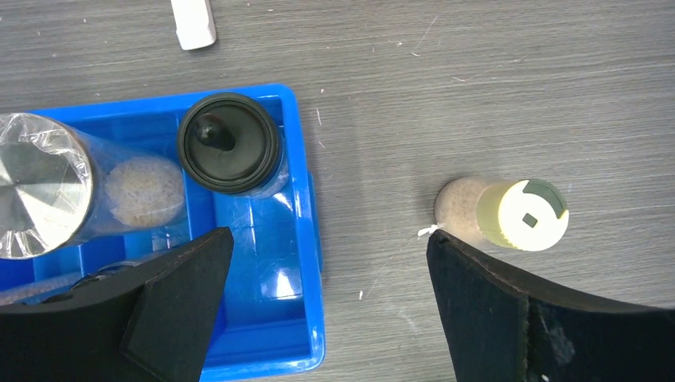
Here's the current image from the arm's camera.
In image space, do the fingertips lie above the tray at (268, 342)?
yes
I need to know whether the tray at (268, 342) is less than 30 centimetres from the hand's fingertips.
yes
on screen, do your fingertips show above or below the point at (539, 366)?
above
